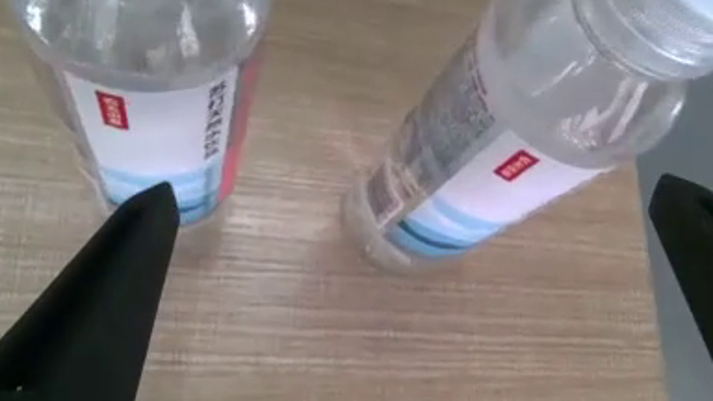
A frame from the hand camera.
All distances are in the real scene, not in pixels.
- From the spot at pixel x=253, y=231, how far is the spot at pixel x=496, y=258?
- ~125 millimetres
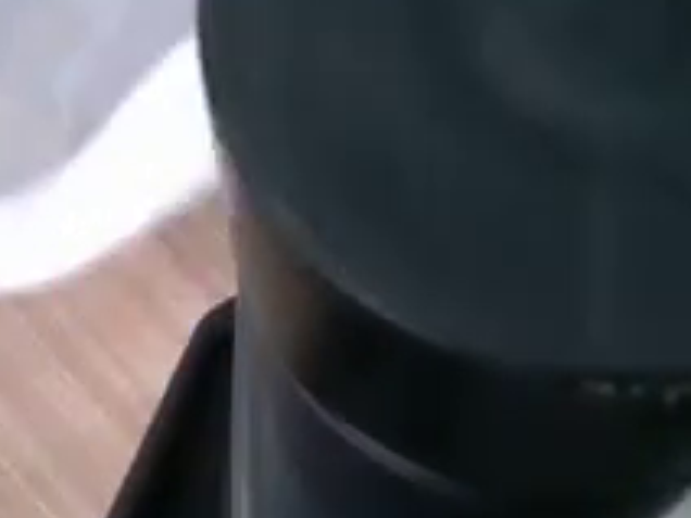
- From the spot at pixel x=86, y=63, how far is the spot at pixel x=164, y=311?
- ~94 millimetres
